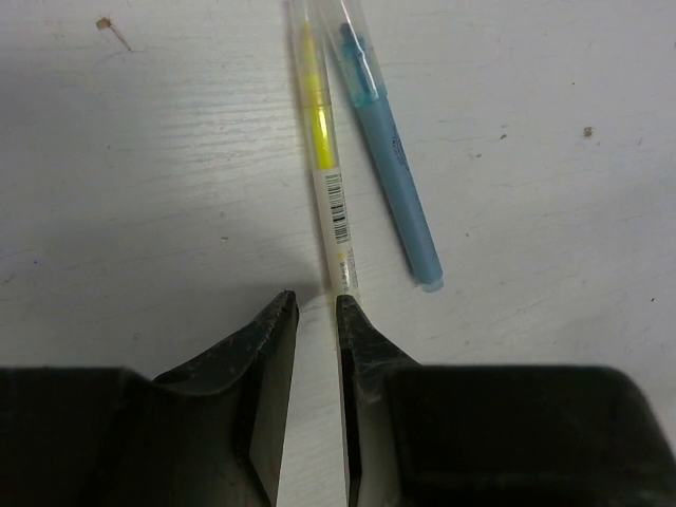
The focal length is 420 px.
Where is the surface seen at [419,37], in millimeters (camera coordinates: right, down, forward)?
(33, -81, 152)

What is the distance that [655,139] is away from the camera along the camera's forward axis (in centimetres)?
22.5

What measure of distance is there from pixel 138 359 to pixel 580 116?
0.218 m

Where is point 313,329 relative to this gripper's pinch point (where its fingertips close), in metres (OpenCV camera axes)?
(-0.001, 0.012, 0.015)

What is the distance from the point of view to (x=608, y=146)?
21.0 cm

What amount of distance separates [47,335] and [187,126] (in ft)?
0.253

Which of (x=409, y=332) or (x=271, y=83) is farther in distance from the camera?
(x=409, y=332)

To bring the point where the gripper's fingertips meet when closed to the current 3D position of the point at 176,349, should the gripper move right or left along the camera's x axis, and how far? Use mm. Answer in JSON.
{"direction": "left", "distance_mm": 48}

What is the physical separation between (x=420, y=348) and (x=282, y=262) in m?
0.081

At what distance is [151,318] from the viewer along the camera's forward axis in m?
0.137

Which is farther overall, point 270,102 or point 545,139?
point 545,139

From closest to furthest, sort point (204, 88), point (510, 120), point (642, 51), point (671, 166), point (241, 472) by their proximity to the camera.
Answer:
1. point (241, 472)
2. point (204, 88)
3. point (510, 120)
4. point (642, 51)
5. point (671, 166)

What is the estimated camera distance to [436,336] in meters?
0.193

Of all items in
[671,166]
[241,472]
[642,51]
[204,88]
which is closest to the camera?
[241,472]

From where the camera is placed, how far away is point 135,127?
12.2cm

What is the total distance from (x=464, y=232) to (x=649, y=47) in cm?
13.8

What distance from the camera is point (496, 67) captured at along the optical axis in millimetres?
169

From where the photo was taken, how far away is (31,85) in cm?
10.9

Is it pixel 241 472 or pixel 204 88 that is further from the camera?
pixel 204 88

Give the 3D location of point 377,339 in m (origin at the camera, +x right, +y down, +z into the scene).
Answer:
(0.011, 0.020, 0.100)

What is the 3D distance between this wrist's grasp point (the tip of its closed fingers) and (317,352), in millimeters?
28

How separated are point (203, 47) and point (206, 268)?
6.9 centimetres

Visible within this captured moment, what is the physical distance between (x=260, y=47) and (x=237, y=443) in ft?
0.375

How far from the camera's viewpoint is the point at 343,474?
0.191 metres

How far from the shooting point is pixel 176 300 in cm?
13.9

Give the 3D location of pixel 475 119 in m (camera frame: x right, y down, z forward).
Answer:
(0.061, -0.057, 0.172)

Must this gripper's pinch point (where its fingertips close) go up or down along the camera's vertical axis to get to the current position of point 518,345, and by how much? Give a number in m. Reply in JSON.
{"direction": "down", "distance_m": 0.030}
